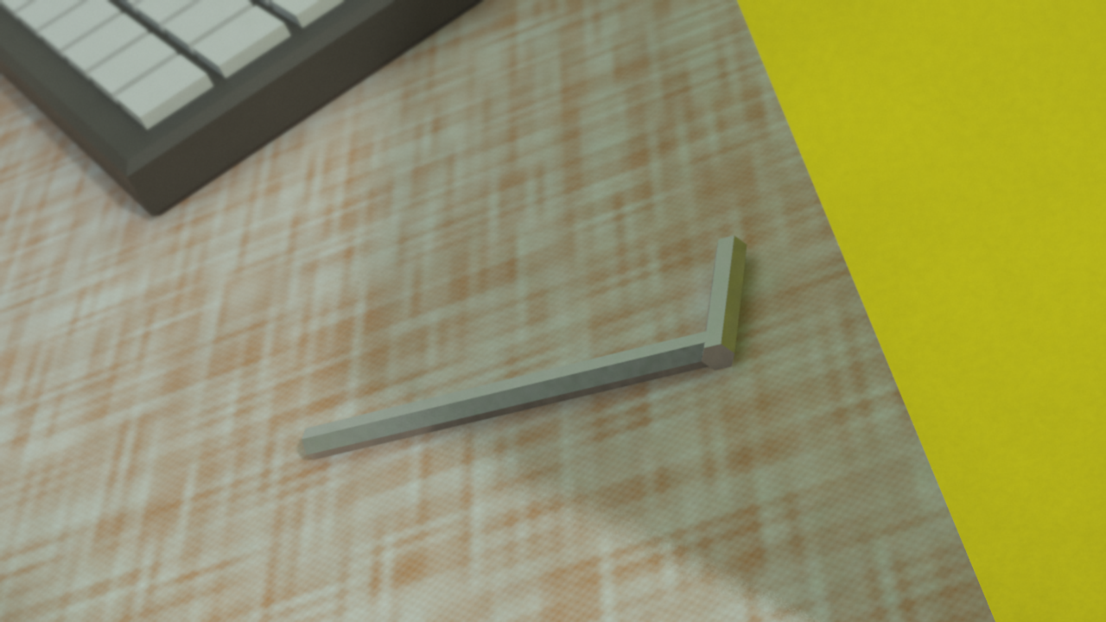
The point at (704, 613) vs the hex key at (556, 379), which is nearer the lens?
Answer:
the point at (704, 613)
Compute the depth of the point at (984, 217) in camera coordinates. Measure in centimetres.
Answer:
about 20.9 cm
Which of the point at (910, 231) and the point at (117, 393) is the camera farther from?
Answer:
the point at (117, 393)
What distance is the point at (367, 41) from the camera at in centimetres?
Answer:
about 45.0 cm
